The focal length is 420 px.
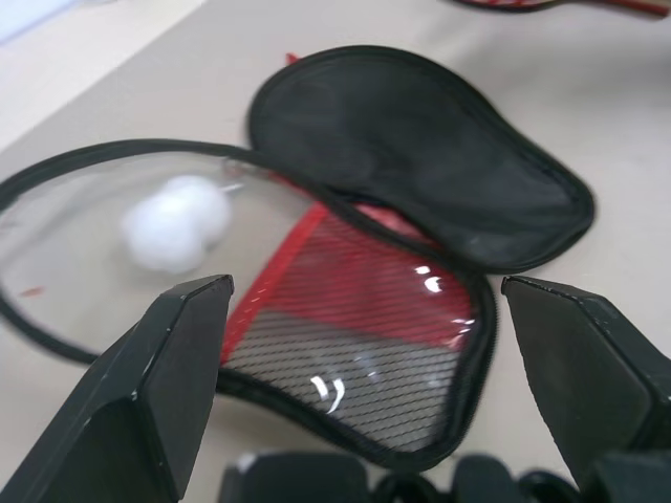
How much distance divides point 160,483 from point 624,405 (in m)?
0.07

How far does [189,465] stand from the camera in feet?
0.24

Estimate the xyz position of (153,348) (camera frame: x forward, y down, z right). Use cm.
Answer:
(6.4, 1.5, -2.8)

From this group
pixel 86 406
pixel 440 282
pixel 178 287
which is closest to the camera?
pixel 86 406

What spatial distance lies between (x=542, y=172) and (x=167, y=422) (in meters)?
0.27

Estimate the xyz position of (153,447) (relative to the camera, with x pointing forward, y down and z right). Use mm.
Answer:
(62, 29, -28)

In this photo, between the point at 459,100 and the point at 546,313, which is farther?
the point at 459,100

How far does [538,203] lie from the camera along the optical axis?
0.26 m

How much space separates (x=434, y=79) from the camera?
1.090 ft

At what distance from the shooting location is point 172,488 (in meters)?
0.07

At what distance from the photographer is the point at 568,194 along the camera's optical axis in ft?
0.85

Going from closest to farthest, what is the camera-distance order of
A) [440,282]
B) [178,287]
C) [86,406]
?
[86,406]
[178,287]
[440,282]

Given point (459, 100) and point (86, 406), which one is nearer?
point (86, 406)

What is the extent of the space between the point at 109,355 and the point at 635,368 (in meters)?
0.08

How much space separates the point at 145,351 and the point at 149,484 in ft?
0.07

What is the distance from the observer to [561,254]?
0.24 meters

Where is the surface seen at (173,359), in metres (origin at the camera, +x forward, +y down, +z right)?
(0.068, 0.017, -0.027)

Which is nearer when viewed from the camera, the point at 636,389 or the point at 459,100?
the point at 636,389

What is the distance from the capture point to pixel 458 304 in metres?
0.23

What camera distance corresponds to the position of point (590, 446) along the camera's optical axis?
2.76 inches

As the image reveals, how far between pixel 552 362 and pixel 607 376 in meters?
0.02

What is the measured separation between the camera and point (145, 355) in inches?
2.49

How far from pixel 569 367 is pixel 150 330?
7.5 cm
